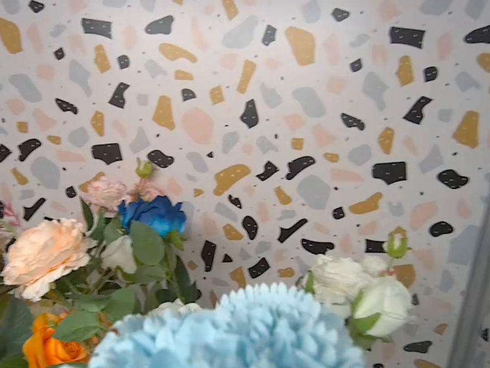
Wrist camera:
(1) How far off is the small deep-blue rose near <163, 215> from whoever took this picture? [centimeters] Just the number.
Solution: 44.8
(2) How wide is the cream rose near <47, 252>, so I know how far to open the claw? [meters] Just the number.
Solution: 0.046
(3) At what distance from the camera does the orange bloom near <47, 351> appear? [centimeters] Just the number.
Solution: 38.1
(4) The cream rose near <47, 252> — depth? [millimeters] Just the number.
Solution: 312
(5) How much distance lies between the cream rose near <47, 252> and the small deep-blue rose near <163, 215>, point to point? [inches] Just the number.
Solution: 6.2
